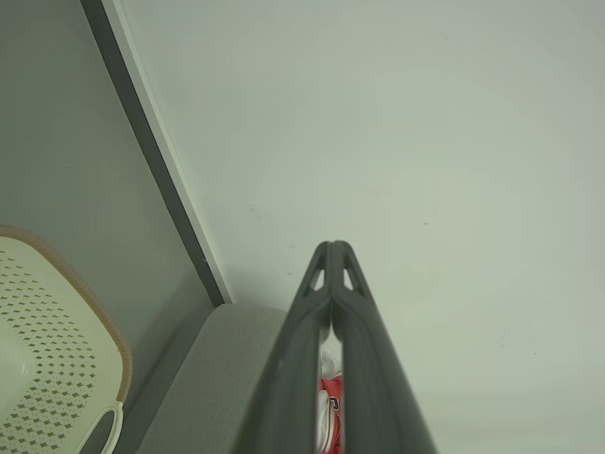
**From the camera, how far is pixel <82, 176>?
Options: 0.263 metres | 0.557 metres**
0.557 metres

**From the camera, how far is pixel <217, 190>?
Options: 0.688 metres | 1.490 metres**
0.688 metres

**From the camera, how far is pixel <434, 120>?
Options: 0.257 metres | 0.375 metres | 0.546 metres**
0.546 metres

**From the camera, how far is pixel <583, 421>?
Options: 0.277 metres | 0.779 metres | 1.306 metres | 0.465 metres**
0.779 metres

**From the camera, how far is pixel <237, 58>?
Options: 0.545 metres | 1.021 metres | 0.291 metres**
0.545 metres

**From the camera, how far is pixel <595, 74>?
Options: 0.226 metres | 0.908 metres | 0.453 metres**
0.453 metres

